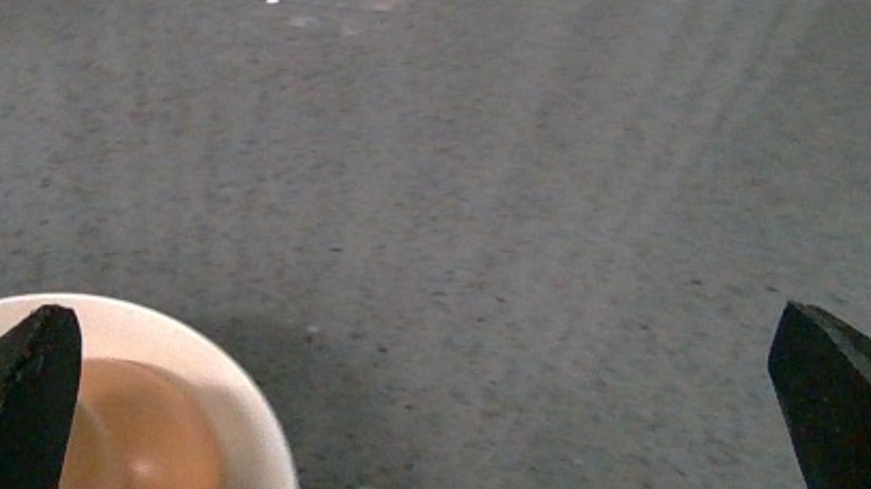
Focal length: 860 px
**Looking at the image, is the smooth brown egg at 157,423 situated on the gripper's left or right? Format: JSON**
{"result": "left"}

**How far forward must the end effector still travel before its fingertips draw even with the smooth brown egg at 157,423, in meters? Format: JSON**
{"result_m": 0.069}

